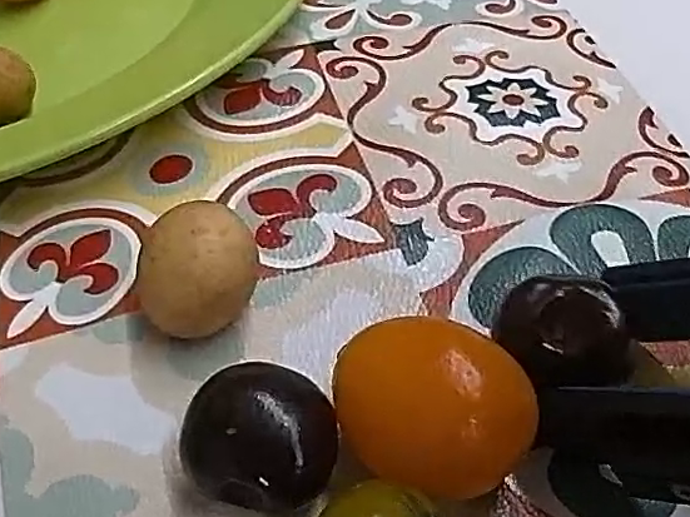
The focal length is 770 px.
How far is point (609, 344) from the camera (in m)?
0.142
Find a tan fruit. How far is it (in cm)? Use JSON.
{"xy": [198, 271], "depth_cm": 15.1}
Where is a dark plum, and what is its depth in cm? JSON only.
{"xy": [261, 437], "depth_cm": 13.2}
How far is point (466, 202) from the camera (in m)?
0.193
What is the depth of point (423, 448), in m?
0.129
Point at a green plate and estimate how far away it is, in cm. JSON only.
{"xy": [198, 55], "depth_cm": 20.0}
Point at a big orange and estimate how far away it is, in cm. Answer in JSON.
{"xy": [436, 408], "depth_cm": 13.0}
